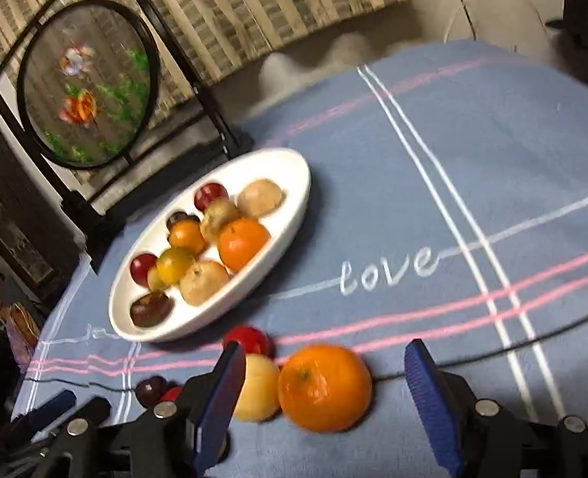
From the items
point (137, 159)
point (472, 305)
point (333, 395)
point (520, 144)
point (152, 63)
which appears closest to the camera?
point (333, 395)

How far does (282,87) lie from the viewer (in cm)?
100.4

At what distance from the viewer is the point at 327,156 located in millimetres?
332

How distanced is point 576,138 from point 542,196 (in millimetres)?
84

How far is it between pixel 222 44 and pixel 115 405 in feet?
3.067

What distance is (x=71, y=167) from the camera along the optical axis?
462mm

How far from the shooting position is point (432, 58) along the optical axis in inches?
15.68

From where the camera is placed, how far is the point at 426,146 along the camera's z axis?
10.01 inches

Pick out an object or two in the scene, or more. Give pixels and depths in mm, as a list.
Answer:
- black stand [87, 81]: 379 mm
- orange [325, 387]: 127 mm
- white oval plate [278, 233]: 223 mm

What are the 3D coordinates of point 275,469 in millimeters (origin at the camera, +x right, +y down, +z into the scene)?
(-13, 121, 136)

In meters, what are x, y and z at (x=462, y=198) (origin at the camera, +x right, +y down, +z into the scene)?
(0.115, -0.030, 0.196)

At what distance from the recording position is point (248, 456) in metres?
0.149

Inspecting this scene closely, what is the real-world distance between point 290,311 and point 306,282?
24mm

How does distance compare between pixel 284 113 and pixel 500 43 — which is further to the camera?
pixel 500 43

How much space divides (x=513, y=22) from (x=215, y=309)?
3.972 ft

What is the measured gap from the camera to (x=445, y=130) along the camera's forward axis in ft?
0.843

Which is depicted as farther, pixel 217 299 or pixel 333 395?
pixel 217 299

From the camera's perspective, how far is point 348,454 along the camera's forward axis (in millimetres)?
126
